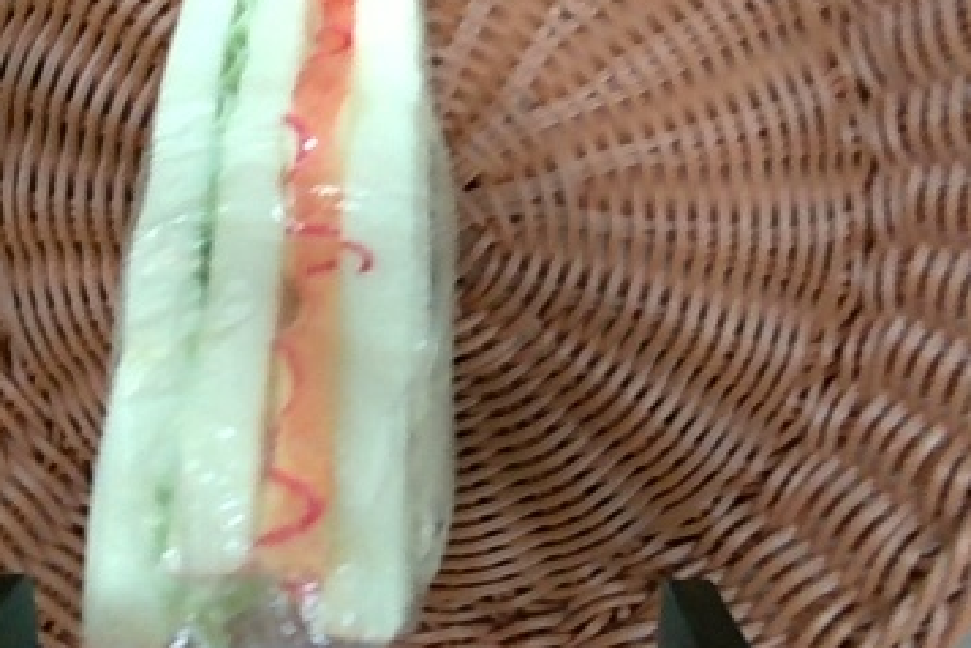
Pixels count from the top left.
**Question:** Distance and direction, both horizontal and vertical, from the gripper's aim to the basket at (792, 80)?
a) left by 4 inches, up by 3 inches b) left by 4 inches, down by 3 inches c) right by 4 inches, down by 3 inches d) right by 4 inches, up by 3 inches
**Answer:** d

**Question:** What's the approach-axis offset to the basket from the fingertips?
a) 7 inches b) 10 inches c) 5 inches d) 3 inches
**Answer:** d

